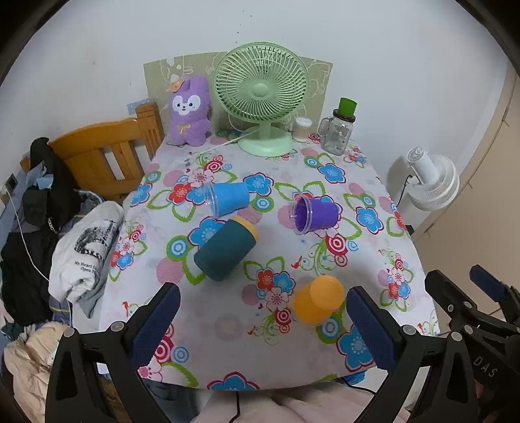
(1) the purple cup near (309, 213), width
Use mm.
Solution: ~63mm
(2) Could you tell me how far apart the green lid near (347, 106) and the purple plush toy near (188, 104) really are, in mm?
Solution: ~479mm
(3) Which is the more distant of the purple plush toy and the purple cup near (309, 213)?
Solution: the purple plush toy
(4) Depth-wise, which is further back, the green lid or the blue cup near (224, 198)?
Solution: the green lid
